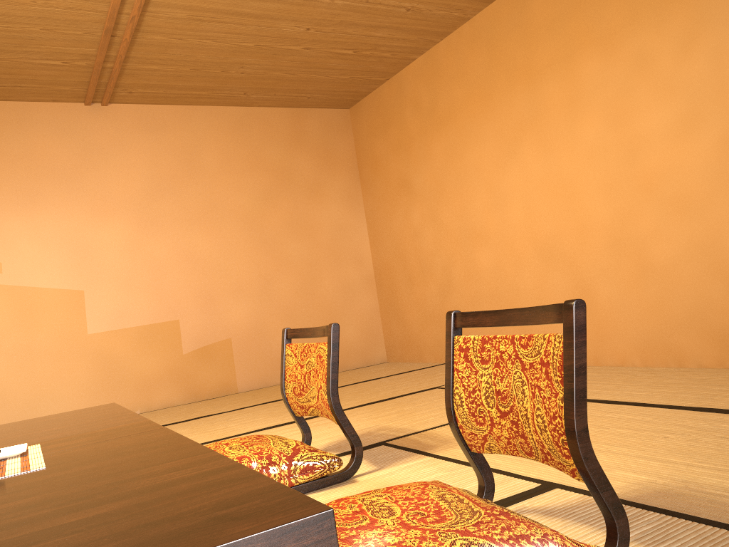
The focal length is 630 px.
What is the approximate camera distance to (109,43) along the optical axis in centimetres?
407

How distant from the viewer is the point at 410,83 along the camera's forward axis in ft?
17.2

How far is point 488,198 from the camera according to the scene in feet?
15.1

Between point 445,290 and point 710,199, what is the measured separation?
233cm

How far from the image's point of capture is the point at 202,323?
17.4 ft

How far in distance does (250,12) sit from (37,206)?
88.5 inches

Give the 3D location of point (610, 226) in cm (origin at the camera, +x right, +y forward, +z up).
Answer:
(144, 370, 35)

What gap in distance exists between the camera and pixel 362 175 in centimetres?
612

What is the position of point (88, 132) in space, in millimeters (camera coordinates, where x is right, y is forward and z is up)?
(-2189, 5010, 1222)

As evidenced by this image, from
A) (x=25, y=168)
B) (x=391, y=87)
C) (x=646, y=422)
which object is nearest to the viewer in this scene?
(x=646, y=422)

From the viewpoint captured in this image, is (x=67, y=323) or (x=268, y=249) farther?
(x=268, y=249)

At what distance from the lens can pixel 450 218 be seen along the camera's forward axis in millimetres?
5003

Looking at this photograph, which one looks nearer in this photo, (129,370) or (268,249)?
(129,370)

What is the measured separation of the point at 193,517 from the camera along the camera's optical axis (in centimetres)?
82

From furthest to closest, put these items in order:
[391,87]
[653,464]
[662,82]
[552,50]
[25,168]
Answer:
1. [391,87]
2. [25,168]
3. [552,50]
4. [662,82]
5. [653,464]

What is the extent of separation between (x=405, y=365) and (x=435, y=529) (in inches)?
173

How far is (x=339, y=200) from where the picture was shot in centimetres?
603

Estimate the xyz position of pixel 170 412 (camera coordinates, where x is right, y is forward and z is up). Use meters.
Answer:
(-1.46, 4.75, -0.95)

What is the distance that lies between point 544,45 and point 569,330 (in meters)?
3.26

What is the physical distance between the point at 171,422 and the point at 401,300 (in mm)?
2365

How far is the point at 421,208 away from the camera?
17.5 feet

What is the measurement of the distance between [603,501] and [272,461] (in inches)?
45.1

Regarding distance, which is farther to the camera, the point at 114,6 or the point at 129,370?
the point at 129,370
